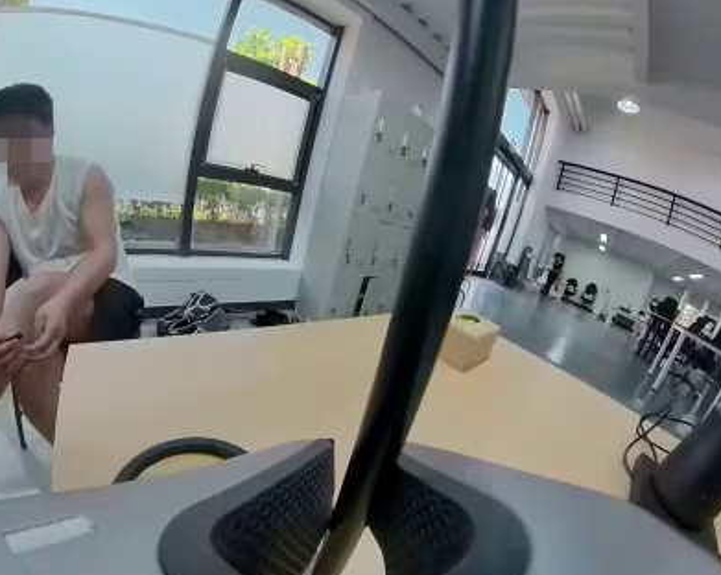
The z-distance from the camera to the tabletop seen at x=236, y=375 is 14.0 inches.
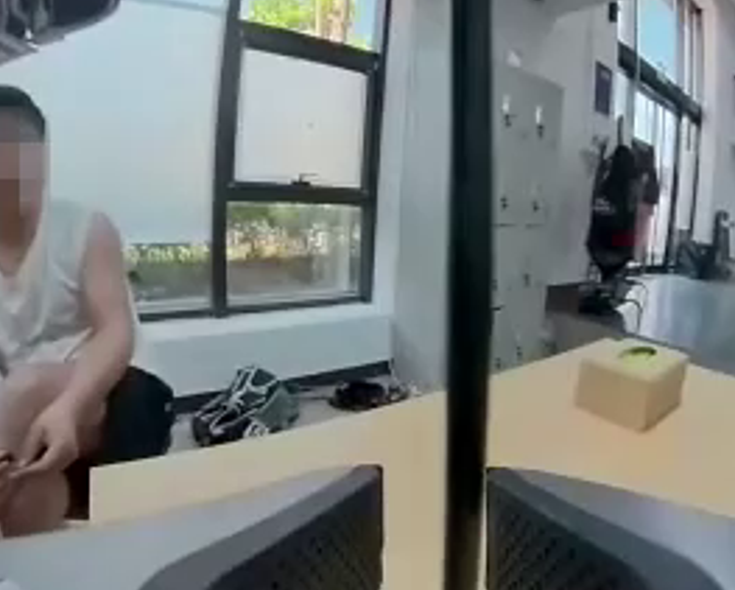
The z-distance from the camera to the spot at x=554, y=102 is 87.5 inches.
